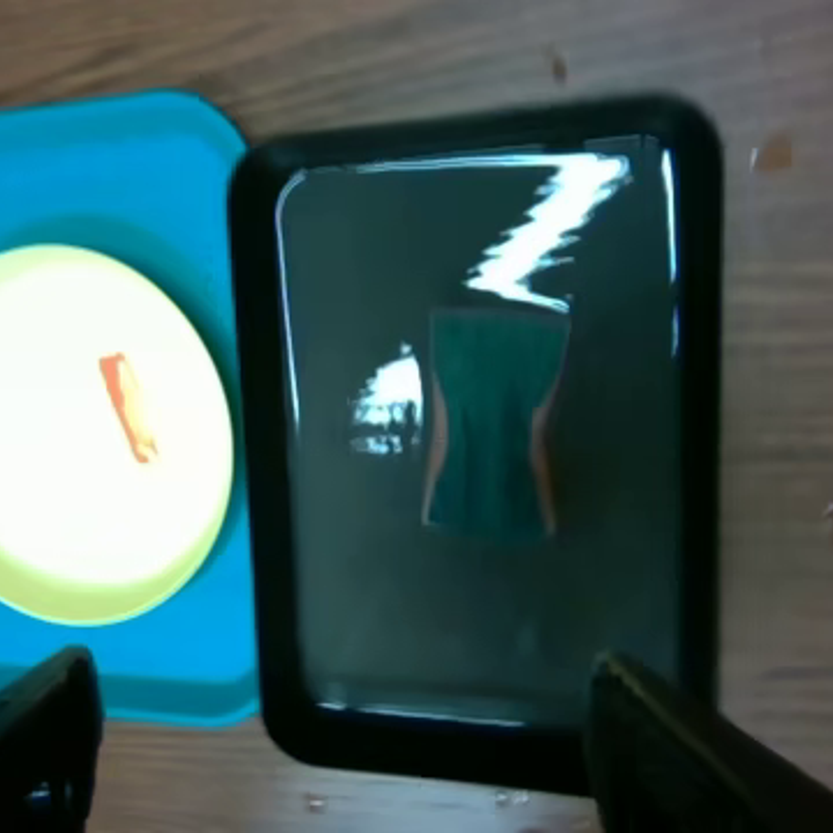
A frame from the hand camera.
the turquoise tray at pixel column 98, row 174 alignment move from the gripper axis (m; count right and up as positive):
(-0.120, +0.026)
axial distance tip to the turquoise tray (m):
0.306
